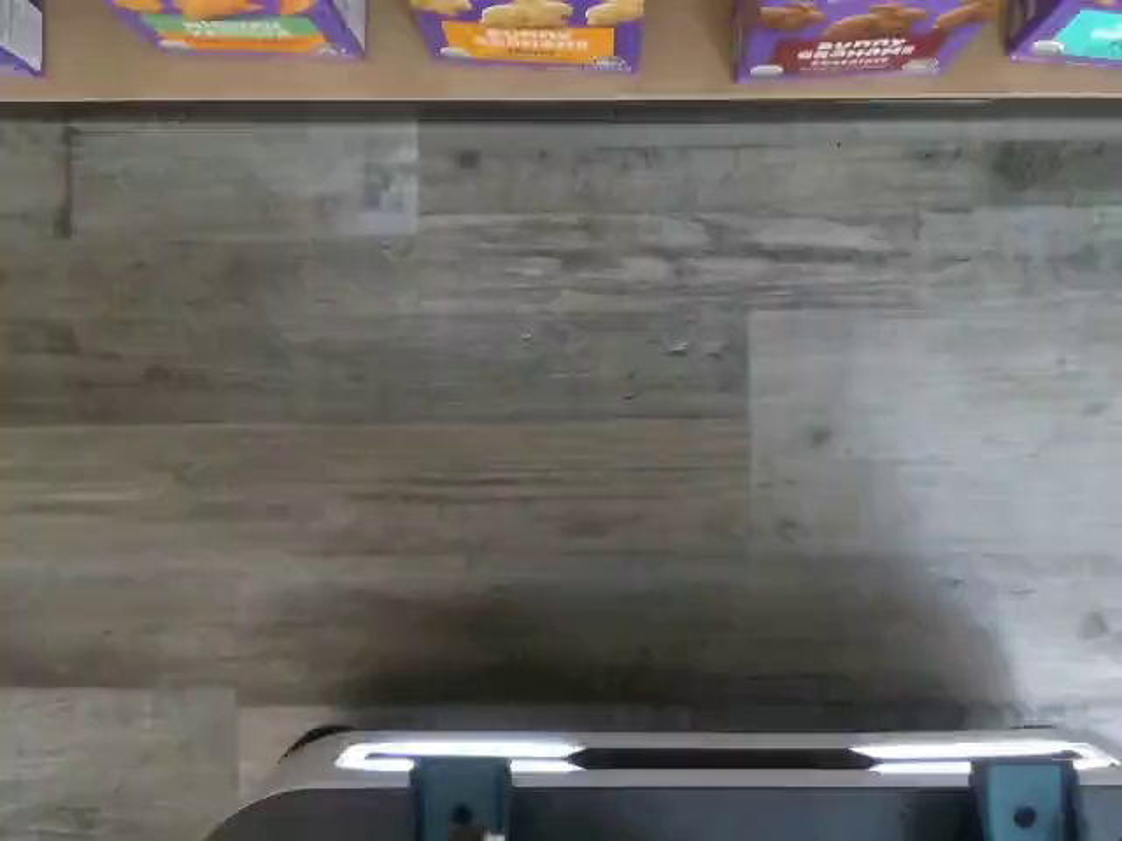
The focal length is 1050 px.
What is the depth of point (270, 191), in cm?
80.1
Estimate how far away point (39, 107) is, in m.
0.804
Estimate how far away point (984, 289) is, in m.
0.788
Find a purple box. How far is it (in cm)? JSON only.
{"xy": [563, 34], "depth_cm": 65.0}
